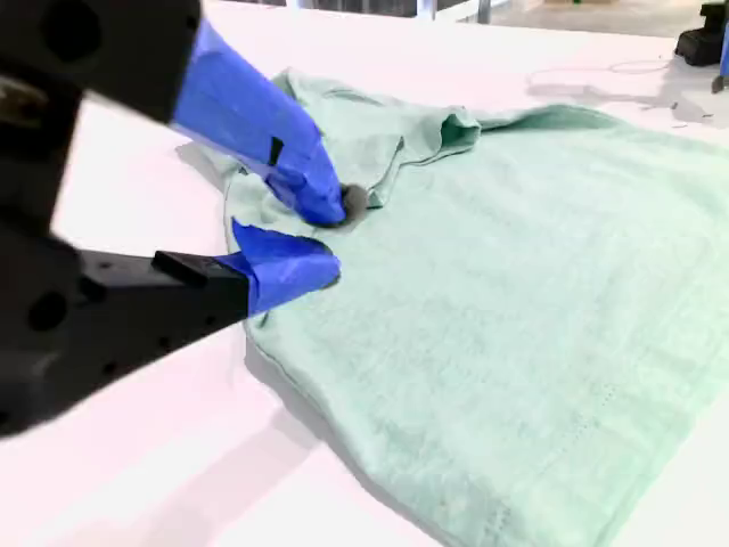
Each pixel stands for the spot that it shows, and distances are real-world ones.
The direct distance between point (564, 352) and point (540, 193) works out to seven centimetres.
Comparing point (540, 193) and point (461, 407), the more distant object is point (540, 193).
Seen from the camera, point (422, 169) lies at a depth of sixteen centimetres.
Point (564, 352) appears at a camera distance of ten centimetres.
The real-world distance between point (469, 457) and point (425, 263) is approximately six centimetres.
The vector from point (195, 528) to point (461, 407) has a length of five centimetres.
